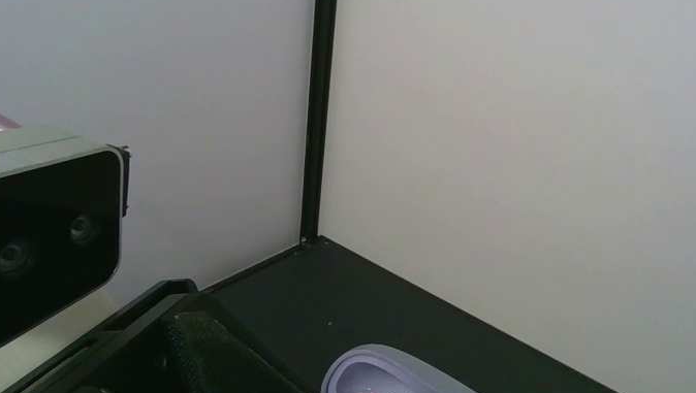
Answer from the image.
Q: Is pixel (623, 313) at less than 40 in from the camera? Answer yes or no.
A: Yes
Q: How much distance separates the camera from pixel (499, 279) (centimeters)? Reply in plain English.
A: Pixel (499, 279) lies at roughly 75.1 cm from the camera.
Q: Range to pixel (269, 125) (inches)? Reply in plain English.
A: From the lens, pixel (269, 125) is about 33.2 in away.
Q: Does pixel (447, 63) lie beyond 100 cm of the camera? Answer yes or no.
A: No
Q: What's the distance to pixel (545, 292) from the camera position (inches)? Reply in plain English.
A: Looking through the camera, pixel (545, 292) is about 27.7 in away.
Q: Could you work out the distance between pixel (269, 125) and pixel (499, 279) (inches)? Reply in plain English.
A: In the real scene, pixel (269, 125) and pixel (499, 279) are separated by 19.6 in, point to point.
